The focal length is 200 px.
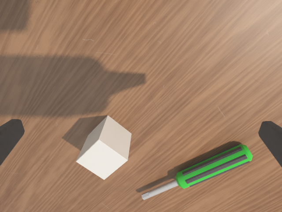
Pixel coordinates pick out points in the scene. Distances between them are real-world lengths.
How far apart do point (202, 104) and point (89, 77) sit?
0.105m

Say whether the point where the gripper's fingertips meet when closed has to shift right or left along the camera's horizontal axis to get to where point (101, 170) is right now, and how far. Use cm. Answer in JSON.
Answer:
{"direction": "left", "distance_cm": 3.4}

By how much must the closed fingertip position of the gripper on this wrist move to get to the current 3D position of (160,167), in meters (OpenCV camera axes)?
(0.021, 0.057, 0.125)

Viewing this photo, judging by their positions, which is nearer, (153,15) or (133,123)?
(153,15)

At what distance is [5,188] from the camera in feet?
0.789

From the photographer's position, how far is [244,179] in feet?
0.716

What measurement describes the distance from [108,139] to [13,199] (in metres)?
0.186

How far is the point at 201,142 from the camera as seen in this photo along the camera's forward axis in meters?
0.197

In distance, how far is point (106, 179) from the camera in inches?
8.92

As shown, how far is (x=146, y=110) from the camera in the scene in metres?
0.183

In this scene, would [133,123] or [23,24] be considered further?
[133,123]

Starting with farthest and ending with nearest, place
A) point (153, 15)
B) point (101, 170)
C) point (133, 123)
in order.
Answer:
point (133, 123) → point (101, 170) → point (153, 15)

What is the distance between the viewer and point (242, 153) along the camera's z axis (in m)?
0.183

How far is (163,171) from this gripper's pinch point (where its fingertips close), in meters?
0.144

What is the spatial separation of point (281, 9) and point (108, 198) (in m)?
0.252

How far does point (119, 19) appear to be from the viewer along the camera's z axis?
14.9 cm

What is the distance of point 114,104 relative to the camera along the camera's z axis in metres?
0.181

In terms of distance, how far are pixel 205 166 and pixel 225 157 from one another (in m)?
0.021

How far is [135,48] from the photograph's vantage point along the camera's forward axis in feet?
0.518

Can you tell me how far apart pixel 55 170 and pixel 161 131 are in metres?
0.131

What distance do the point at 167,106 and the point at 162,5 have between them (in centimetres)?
8.3

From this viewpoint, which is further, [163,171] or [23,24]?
[163,171]

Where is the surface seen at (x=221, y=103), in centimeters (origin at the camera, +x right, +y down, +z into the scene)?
(7.3, -0.3, 17.7)

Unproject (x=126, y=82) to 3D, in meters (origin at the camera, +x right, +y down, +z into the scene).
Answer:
(-0.013, -0.020, 0.171)

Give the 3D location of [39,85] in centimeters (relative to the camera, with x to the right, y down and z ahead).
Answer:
(-9.1, -1.8, 17.6)

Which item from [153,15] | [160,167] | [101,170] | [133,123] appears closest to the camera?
[153,15]

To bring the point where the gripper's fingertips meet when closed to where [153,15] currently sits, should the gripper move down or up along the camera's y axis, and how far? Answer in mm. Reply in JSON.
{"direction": "up", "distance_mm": 77}
